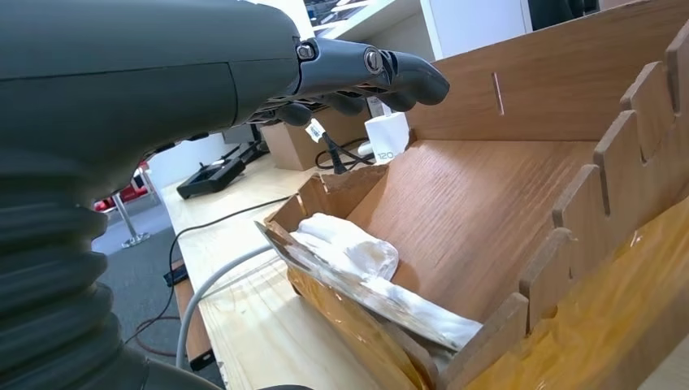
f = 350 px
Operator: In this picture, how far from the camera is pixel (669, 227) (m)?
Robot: The camera is 0.132 meters from pixel (669, 227).
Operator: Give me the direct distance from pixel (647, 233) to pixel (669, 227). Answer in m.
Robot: That's roughly 0.011 meters.
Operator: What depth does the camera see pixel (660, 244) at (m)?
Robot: It's about 0.130 meters away.
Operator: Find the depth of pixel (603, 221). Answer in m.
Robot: It's roughly 0.119 meters from the lens.
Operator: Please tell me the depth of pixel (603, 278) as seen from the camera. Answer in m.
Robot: Depth: 0.123 meters.
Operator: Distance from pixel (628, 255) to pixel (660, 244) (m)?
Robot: Straight line: 0.016 meters.
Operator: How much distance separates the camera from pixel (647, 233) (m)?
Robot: About 0.130 meters.
